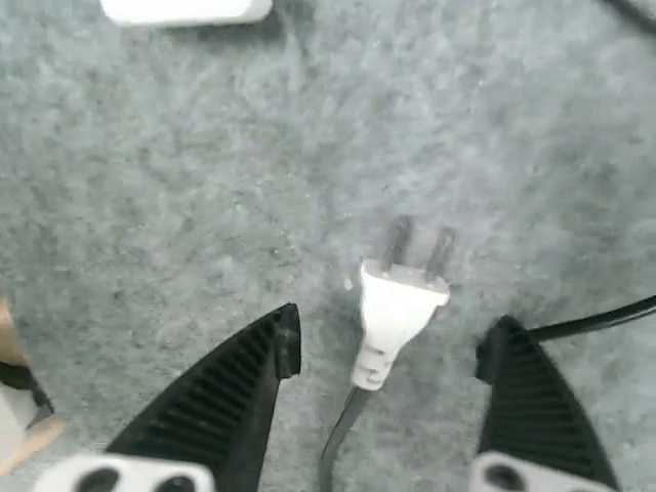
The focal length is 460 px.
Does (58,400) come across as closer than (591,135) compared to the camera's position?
No

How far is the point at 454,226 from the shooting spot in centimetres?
12.6

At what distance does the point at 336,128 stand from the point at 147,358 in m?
0.098

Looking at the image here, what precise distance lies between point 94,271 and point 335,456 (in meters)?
0.105

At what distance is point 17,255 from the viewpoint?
5.33 inches

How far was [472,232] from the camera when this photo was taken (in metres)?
0.126

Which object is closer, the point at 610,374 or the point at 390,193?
the point at 390,193

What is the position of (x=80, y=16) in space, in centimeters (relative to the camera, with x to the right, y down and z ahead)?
(-5.9, -5.3, 10.6)

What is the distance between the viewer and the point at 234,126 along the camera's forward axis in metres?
0.116

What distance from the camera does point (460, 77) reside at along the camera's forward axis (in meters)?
0.108

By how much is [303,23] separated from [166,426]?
0.290 ft

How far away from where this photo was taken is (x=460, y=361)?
14.7 centimetres

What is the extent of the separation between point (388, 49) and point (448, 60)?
14 mm

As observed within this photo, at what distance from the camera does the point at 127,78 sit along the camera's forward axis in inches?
4.41

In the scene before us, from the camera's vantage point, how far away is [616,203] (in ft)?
0.395

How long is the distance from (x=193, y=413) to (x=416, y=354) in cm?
7.9

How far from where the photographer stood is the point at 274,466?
174mm

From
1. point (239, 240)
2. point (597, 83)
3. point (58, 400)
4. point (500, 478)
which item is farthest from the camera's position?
point (58, 400)

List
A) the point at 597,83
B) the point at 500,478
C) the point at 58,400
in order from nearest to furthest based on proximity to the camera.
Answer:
the point at 500,478
the point at 597,83
the point at 58,400

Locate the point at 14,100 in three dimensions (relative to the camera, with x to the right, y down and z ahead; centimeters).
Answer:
(-8.1, -3.7, 11.6)

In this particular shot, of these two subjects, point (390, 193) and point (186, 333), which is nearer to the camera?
point (390, 193)

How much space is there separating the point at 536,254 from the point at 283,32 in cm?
8.8

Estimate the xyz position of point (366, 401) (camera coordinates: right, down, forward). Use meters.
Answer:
(0.010, 0.052, 0.156)
